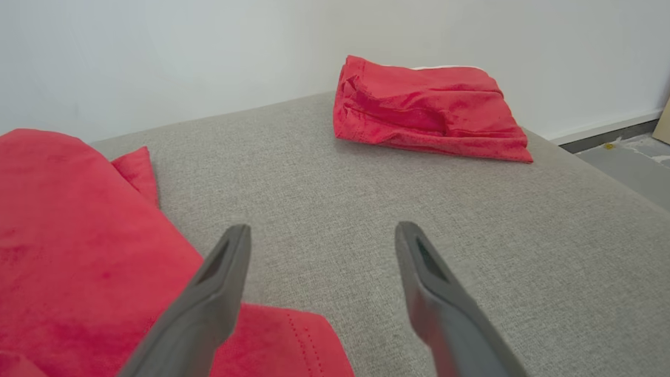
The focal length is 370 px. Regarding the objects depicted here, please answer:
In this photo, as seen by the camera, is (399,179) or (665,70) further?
(665,70)

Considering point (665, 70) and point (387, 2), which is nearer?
point (387, 2)

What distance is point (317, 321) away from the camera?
167 millimetres

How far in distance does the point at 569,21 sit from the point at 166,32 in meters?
0.72

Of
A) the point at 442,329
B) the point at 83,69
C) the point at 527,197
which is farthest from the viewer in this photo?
the point at 83,69

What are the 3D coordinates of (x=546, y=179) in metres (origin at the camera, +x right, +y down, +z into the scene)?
(0.161, -0.007, 0.276)

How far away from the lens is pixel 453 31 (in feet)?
2.13

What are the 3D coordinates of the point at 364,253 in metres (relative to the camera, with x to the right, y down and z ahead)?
(0.018, 0.039, 0.218)

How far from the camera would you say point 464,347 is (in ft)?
0.23

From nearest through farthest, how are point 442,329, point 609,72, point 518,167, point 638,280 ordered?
point 442,329, point 638,280, point 518,167, point 609,72

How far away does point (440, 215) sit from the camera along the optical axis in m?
0.24

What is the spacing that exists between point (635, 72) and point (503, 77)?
1.260 ft

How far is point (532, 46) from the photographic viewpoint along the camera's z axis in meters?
0.72

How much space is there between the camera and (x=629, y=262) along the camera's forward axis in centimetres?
20.8

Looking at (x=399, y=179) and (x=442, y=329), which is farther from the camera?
(x=399, y=179)

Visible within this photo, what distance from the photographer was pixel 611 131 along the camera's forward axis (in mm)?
931

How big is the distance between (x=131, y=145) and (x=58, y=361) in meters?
0.26

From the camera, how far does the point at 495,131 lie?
303 mm

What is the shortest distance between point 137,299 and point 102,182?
4.58 inches

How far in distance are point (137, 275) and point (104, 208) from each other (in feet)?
0.23

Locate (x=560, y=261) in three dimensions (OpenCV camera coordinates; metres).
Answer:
(0.134, 0.043, 0.209)

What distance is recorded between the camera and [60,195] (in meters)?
0.24

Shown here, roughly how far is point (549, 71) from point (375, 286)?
0.75m
